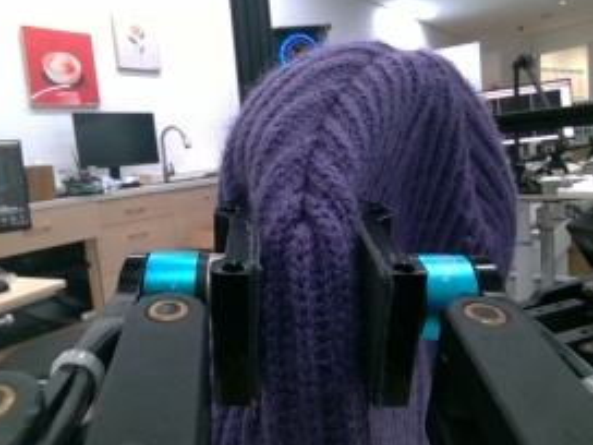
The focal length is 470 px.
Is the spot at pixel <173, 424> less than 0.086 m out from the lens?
yes
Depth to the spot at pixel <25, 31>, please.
about 2.67 m
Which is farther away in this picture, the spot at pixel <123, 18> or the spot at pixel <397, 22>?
the spot at pixel <397, 22>
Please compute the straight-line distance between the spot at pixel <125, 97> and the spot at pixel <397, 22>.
about 4.27 m
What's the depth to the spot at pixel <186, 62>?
about 3.58 m
